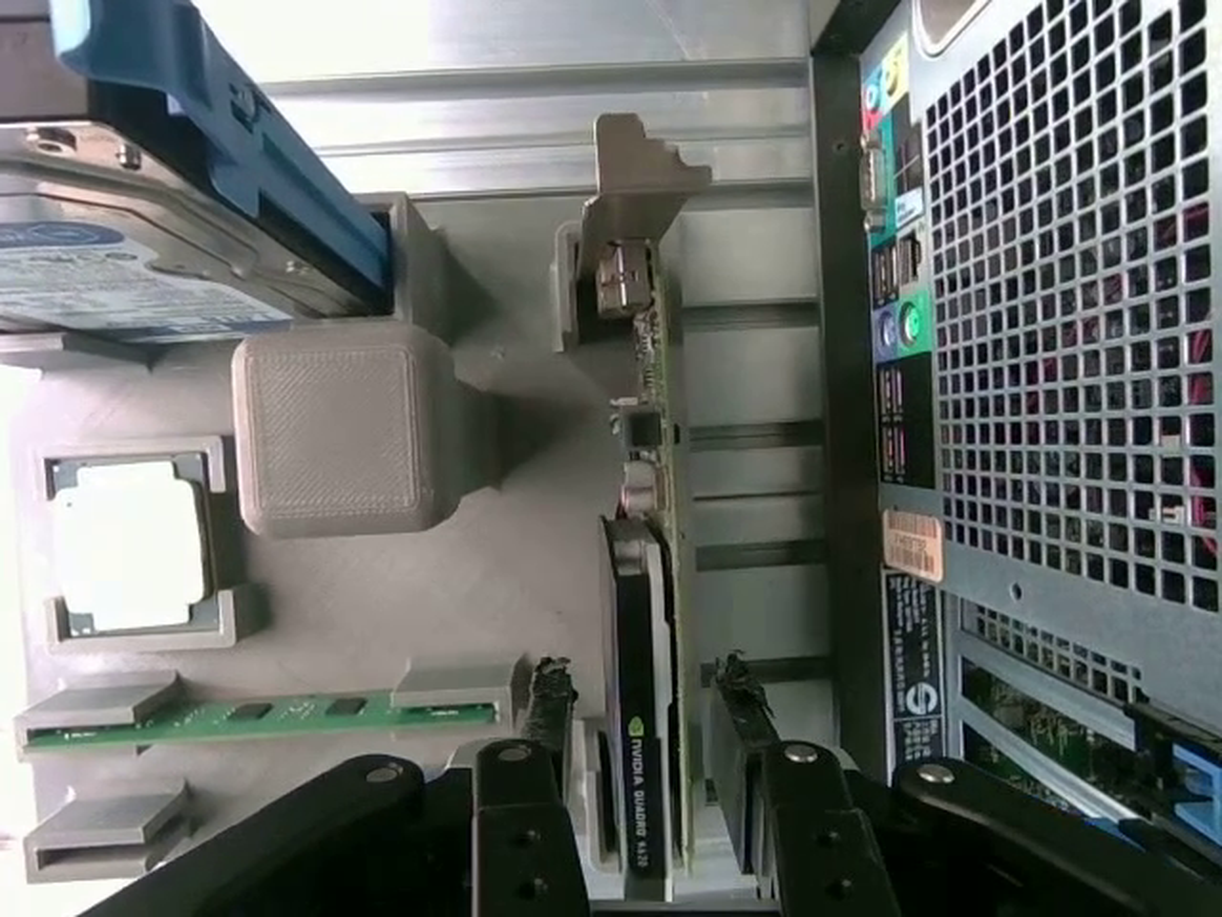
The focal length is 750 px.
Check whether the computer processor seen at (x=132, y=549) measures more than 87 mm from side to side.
No
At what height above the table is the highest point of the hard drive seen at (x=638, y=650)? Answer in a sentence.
Its top is 79 mm up.
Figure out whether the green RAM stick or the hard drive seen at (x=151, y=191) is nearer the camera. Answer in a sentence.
The hard drive is nearer the lens.
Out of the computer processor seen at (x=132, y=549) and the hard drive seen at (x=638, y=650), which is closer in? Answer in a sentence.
I'd say the hard drive.
